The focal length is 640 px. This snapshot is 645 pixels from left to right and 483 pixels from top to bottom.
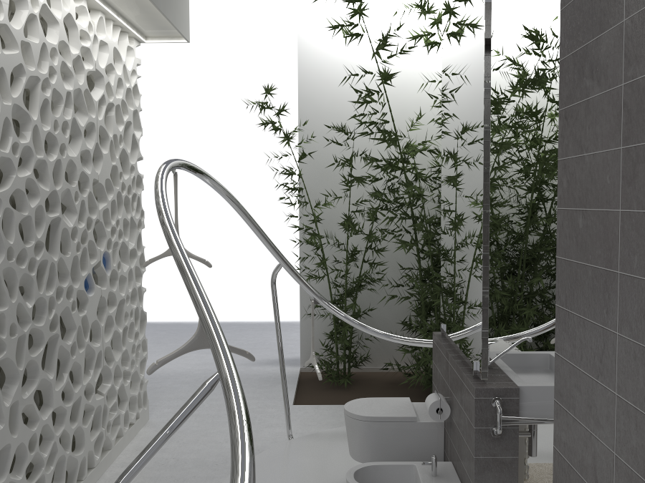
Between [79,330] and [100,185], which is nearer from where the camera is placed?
[79,330]

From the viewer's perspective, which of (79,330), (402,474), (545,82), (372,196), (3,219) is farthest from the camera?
(372,196)

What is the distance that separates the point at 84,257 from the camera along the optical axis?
13.2 ft

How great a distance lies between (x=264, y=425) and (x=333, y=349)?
1897 mm

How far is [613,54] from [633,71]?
0.11 m

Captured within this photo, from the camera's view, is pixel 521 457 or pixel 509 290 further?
pixel 509 290

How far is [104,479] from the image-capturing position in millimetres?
4199

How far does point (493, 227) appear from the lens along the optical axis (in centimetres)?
585

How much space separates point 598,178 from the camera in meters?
1.47

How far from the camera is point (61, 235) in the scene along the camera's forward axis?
374 centimetres

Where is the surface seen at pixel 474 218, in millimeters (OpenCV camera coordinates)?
(710, -107, 2953)

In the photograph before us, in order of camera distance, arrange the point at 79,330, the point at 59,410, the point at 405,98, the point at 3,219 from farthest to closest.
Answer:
1. the point at 405,98
2. the point at 79,330
3. the point at 59,410
4. the point at 3,219

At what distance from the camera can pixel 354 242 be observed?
271 inches

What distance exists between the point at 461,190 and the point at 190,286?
1.53 metres

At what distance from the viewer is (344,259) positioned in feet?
22.6

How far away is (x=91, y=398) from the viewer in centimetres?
410

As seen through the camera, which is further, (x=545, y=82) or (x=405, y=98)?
(x=405, y=98)

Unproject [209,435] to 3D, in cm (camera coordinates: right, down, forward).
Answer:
(-88, 152, 498)

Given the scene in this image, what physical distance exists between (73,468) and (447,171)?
286cm

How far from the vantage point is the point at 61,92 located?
12.0 feet

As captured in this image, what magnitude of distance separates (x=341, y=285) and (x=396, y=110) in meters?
1.96

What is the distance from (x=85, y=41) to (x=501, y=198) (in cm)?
402

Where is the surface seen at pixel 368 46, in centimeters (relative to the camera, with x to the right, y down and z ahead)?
(48, -208, 675)
